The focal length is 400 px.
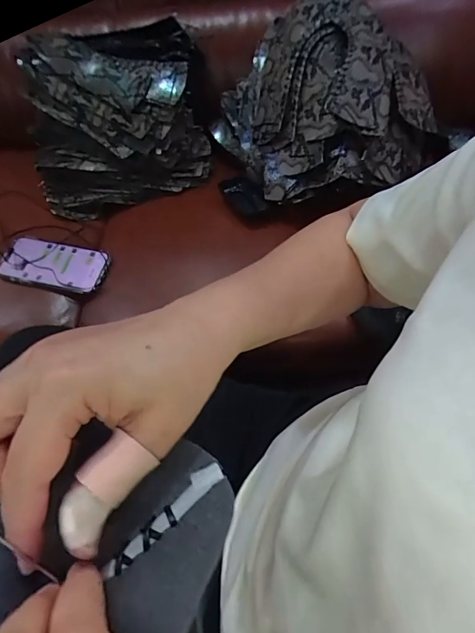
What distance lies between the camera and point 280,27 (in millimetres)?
637

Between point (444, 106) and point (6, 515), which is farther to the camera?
point (444, 106)

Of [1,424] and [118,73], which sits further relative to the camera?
[118,73]

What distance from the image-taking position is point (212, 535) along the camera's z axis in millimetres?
158

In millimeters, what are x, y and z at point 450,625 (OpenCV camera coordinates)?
(75, 109, 143)

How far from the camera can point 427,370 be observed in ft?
0.601

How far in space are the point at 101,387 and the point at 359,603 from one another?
150mm

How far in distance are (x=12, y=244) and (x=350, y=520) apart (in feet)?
2.192

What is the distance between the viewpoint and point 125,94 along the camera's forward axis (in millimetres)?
658

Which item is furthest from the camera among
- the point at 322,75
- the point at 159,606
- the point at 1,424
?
the point at 322,75

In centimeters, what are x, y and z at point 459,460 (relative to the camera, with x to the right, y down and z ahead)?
(8.7, 5.7, 15.9)

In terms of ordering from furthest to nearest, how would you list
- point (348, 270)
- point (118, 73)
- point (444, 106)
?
point (444, 106), point (118, 73), point (348, 270)

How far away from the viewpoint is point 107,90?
0.662m

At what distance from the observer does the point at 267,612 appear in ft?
0.867

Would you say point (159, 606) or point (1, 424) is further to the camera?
point (1, 424)

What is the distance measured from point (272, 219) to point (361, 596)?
0.518 meters

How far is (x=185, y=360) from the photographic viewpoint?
192 millimetres

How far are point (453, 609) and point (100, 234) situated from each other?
2.104 feet

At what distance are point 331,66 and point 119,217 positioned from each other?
0.404 meters

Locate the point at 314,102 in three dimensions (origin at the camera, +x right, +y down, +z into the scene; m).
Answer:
(0.111, -0.311, 0.586)

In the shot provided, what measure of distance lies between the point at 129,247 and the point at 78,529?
54.2 cm

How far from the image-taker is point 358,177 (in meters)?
0.544

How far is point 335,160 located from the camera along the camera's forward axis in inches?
21.70
